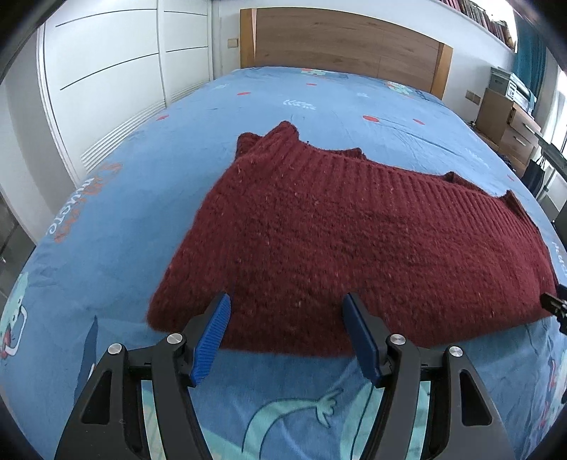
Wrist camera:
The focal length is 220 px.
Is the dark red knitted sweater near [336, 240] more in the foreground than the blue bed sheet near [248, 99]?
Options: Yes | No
Yes
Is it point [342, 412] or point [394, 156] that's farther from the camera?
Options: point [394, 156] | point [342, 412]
point [394, 156]
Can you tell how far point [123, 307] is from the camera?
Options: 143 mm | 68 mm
143 mm
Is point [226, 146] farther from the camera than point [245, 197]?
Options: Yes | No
Yes
